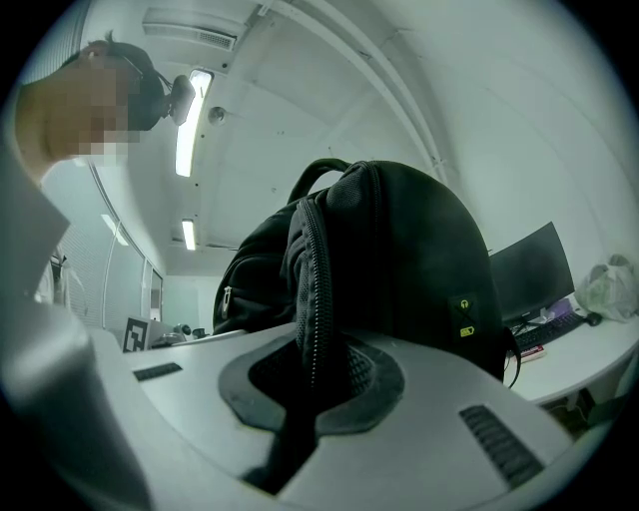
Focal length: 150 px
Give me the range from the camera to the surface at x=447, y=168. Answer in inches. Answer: Somewhere near 86.4 inches.
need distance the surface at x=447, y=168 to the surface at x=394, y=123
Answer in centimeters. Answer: About 149.0 centimeters.
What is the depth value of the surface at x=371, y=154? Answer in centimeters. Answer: Its depth is about 226.3 centimeters.
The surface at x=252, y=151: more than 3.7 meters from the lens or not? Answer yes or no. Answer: no
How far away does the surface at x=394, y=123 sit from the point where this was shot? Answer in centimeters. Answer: Estimated at 172.2 centimeters.
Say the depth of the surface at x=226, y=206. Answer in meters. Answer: Somewhere near 2.832 meters.
